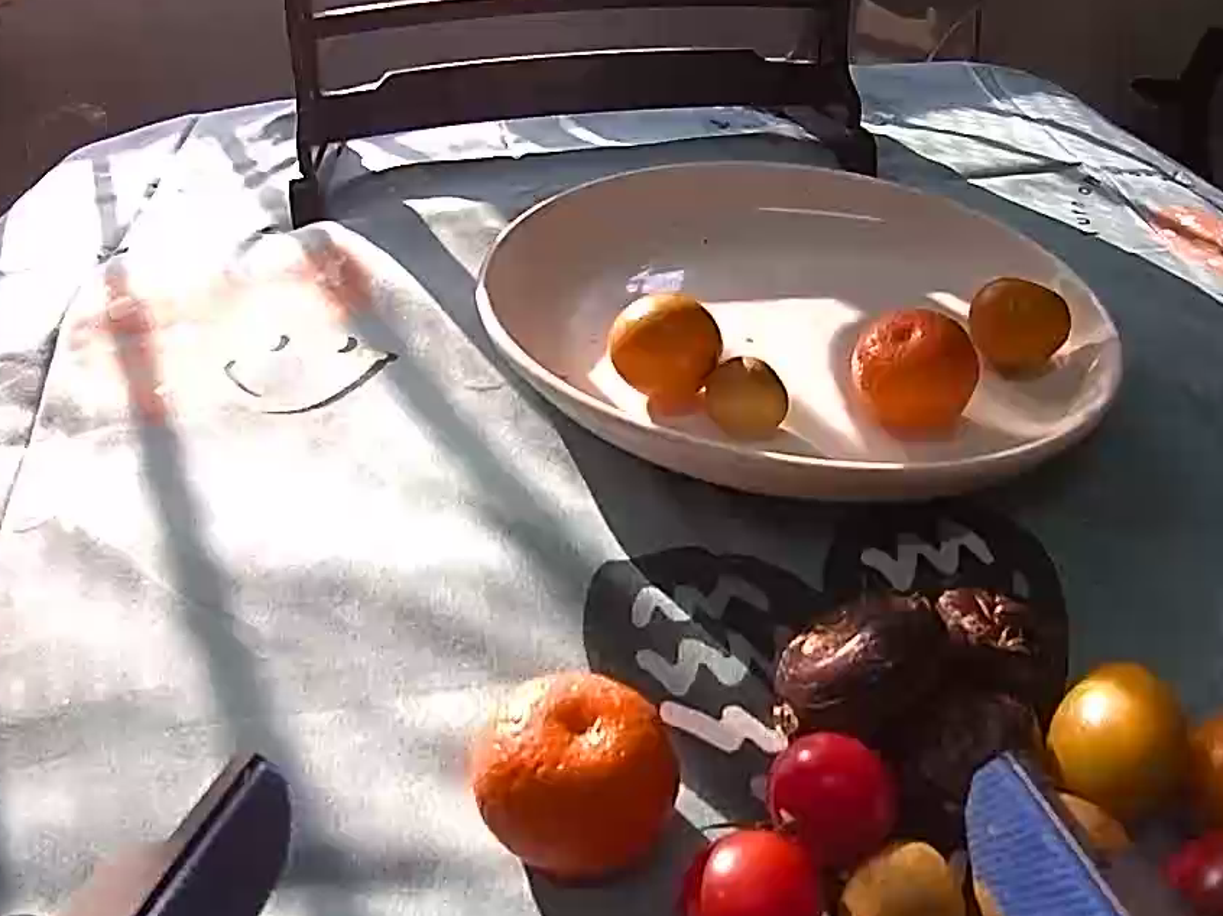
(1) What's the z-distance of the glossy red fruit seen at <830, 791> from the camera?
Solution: 18.4 cm
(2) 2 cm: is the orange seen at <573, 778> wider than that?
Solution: Yes
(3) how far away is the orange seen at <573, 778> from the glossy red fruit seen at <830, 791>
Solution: 5.6 cm
